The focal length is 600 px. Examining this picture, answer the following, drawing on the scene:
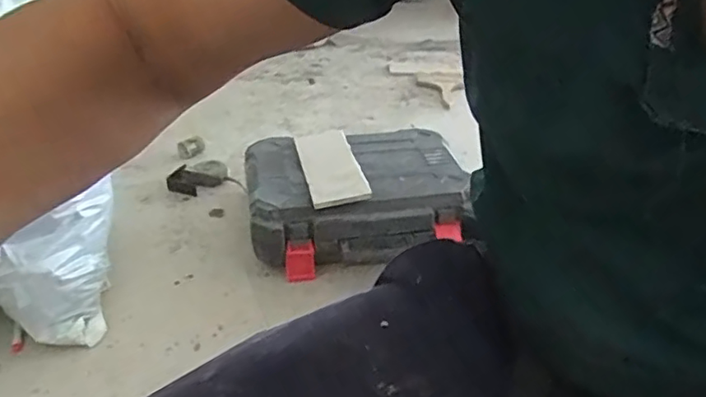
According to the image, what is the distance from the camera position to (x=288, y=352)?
16.77 inches

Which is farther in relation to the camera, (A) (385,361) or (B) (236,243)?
(B) (236,243)

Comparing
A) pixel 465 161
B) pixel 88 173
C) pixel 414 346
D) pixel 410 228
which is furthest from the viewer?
pixel 465 161

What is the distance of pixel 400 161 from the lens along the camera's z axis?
1127mm

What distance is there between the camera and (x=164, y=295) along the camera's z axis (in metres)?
0.98

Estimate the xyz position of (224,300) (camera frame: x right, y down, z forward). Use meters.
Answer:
(-0.212, 0.167, 0.979)

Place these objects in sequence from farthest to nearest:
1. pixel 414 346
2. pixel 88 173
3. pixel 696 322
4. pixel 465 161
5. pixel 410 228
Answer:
pixel 465 161, pixel 410 228, pixel 414 346, pixel 696 322, pixel 88 173

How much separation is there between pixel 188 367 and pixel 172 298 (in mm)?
142

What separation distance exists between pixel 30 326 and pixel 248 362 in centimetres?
58.2

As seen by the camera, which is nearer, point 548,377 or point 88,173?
point 88,173

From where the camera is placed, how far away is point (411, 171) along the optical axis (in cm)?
109.4

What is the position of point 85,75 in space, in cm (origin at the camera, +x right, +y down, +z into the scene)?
(-13.5, -6.2, 30.2)

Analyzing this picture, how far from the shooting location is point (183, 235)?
1118 mm

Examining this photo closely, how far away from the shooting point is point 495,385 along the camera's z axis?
1.292ft

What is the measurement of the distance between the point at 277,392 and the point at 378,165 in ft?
2.42

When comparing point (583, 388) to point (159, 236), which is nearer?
point (583, 388)

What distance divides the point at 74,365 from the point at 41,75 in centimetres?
68.7

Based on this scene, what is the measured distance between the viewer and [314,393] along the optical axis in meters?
0.40

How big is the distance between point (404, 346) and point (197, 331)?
0.57 meters

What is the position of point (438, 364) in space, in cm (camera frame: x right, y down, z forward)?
(5.9, 11.4, 41.0)

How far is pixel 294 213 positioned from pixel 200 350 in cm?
25.9

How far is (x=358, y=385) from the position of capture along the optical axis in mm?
409

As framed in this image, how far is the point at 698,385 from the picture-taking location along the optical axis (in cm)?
36.1
